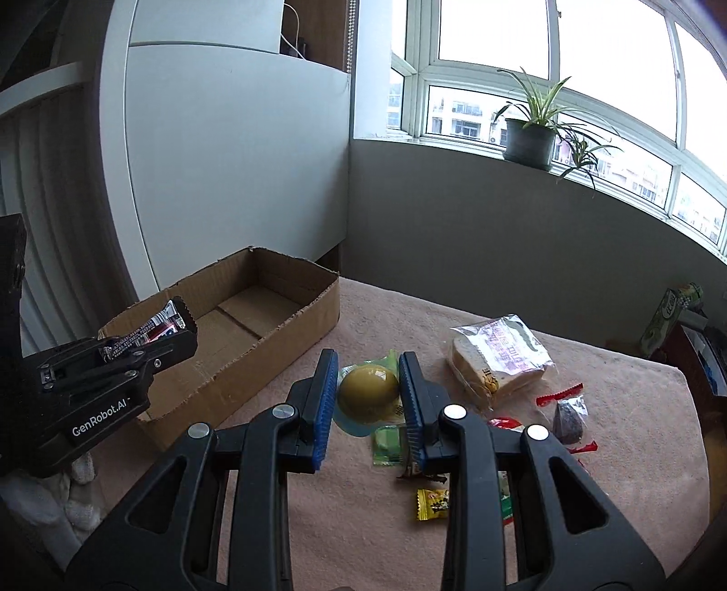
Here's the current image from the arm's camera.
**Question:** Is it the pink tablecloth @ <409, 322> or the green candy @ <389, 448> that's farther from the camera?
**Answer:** pink tablecloth

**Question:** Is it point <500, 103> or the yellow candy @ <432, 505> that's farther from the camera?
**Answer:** point <500, 103>

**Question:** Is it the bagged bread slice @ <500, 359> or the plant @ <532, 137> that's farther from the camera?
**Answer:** plant

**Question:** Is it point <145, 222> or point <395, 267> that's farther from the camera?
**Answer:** point <395, 267>

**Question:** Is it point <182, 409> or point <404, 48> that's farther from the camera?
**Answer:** point <404, 48>

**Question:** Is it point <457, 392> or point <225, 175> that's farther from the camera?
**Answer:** point <225, 175>

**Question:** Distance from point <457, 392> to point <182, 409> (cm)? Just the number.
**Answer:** 24.7

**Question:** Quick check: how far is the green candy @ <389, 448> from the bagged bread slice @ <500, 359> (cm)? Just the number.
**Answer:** 13.7

